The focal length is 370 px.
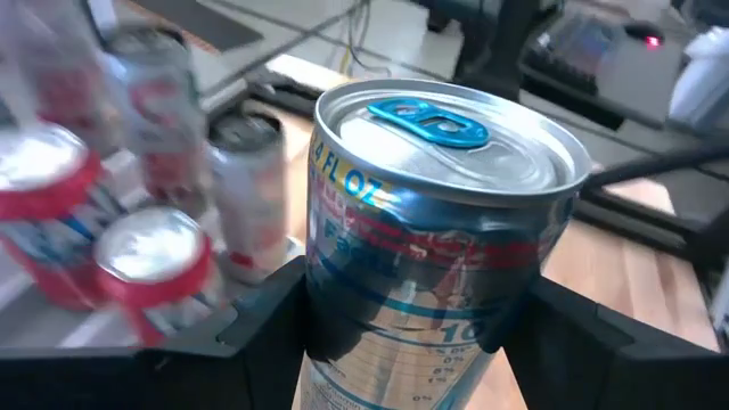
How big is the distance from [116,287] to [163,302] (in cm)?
2.6

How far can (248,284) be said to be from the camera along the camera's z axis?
344 millimetres

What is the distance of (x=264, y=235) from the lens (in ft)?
0.987

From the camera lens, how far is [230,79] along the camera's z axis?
89.27 inches

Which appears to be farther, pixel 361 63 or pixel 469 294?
pixel 361 63

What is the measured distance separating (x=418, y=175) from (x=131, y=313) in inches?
9.12

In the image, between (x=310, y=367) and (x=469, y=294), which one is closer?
(x=469, y=294)

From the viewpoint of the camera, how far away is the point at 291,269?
0.094 metres

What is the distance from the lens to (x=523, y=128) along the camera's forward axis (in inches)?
2.74

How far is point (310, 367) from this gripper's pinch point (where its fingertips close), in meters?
0.037

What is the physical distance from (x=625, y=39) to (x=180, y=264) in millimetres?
1212

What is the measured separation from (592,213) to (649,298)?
133 millimetres

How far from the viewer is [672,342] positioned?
0.060 metres

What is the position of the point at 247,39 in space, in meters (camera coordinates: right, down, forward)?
(-0.870, -1.229, 2.662)

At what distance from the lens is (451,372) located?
0.240ft

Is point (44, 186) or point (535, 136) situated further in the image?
point (44, 186)

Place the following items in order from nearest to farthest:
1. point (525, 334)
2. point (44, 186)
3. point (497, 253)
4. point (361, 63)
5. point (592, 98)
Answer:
point (497, 253) → point (525, 334) → point (44, 186) → point (592, 98) → point (361, 63)

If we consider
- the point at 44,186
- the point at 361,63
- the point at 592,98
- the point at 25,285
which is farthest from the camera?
the point at 361,63

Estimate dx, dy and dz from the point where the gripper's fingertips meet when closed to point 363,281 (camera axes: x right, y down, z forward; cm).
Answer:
(-1.1, -0.7, -4.7)

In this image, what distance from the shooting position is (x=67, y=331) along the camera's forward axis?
0.256 meters

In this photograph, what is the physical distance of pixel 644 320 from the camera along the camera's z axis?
0.435 meters

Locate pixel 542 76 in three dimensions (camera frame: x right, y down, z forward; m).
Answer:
(0.356, -0.268, 0.745)

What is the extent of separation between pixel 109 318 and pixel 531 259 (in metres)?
0.312

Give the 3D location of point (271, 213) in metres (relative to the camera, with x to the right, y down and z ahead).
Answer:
(-0.075, 0.004, 0.288)

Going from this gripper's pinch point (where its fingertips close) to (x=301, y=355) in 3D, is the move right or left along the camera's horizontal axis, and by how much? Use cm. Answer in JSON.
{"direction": "left", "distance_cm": 2.5}

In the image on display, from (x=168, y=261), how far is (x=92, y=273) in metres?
0.075

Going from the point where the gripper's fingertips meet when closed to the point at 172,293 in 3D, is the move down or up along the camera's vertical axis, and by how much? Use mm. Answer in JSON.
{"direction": "down", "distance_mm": 30}
